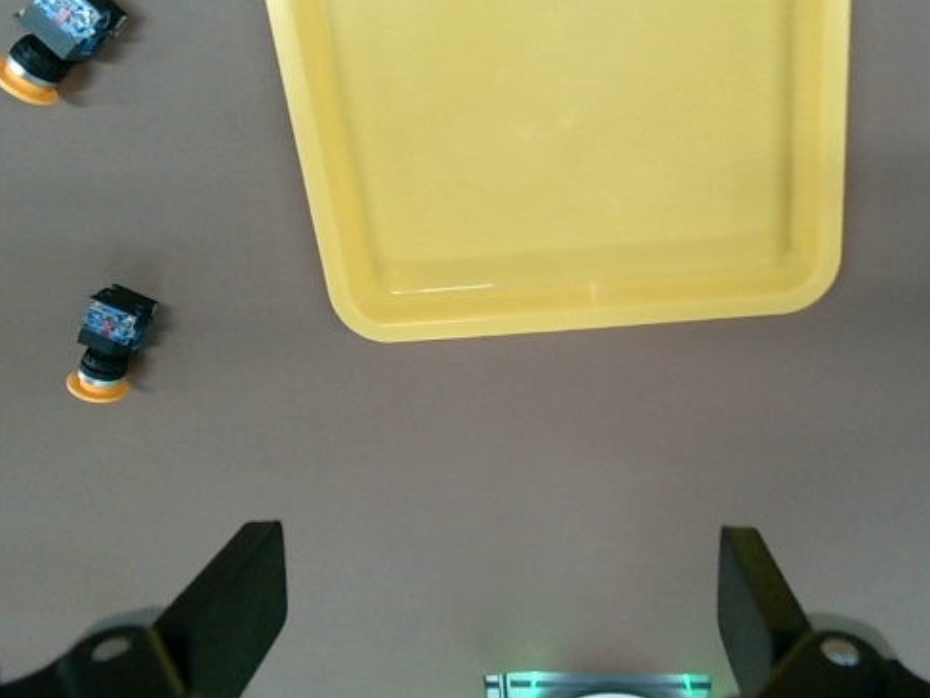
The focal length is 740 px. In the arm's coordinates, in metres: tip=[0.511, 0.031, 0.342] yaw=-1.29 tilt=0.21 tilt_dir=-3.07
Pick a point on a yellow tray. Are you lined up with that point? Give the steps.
Yellow tray: at (568, 94)
Going straight down, the gripper lands at: (560, 198)
Offset right in the picture ≈ 0.006 m
Offset up in the picture ≈ 0.067 m
Picture right, in the arm's axes = (cos(yaw), sin(yaw)) = (cos(-1.29), sin(-1.29)) = (0.277, -0.961)
Picture up, in the arm's axes = (-sin(yaw), cos(yaw)) = (0.961, 0.277)
Move = offset right · picture right + offset up · picture up = 0.006 · (0.277, -0.961) + 0.067 · (0.961, 0.277) = (0.066, 0.013) m
Target = tip + move = (0.511, 0.031) + (0.066, 0.013) = (0.577, 0.044) m
Distance to move = √(0.066² + 0.013²) = 0.067 m
Lined up (within 0.02 m)? 0.067 ≥ 0.02, so no
